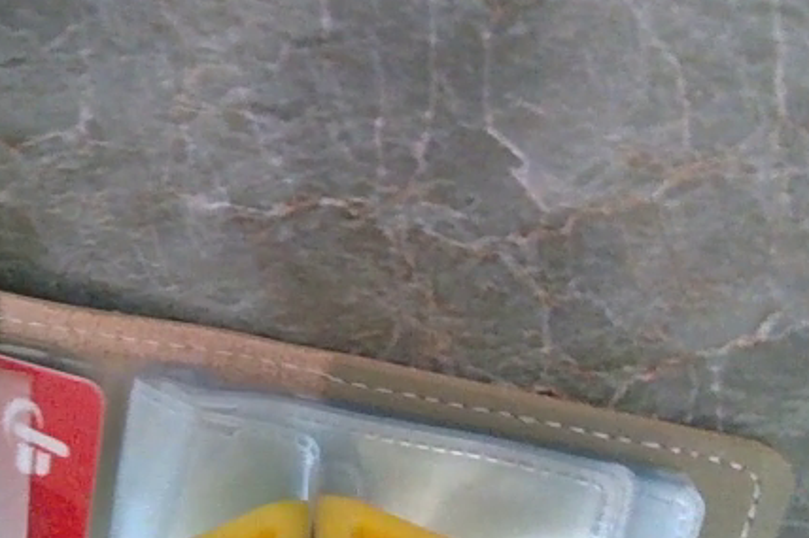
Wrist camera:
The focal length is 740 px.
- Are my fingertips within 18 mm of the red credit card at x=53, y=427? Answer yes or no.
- No
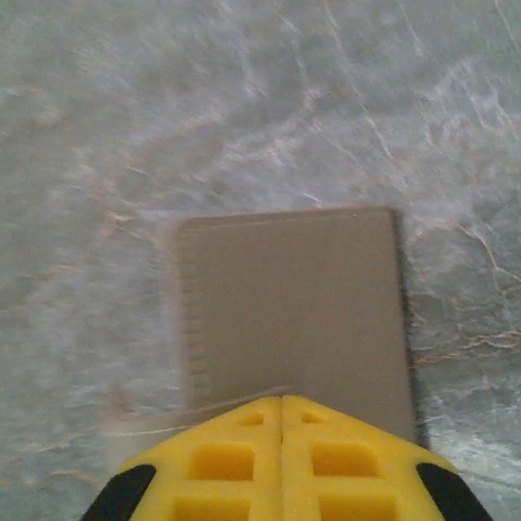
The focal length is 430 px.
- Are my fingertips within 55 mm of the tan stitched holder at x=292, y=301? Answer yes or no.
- Yes
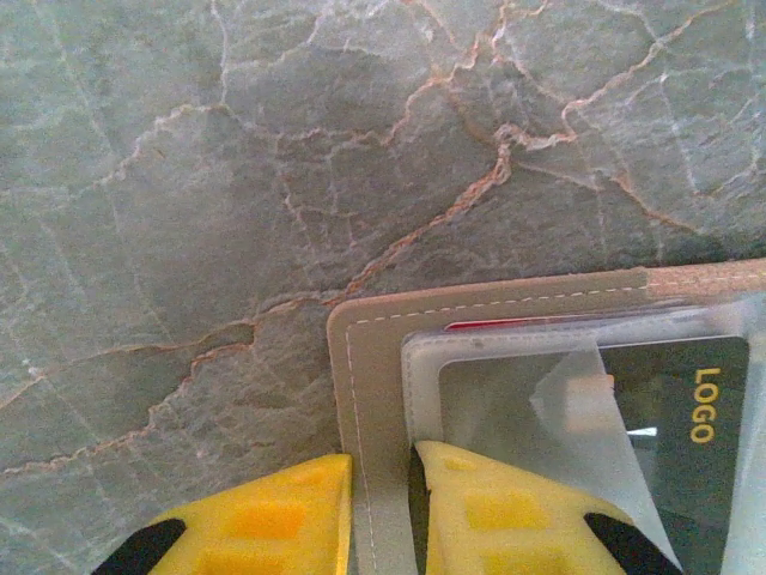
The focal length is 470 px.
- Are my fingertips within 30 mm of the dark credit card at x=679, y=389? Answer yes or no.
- No
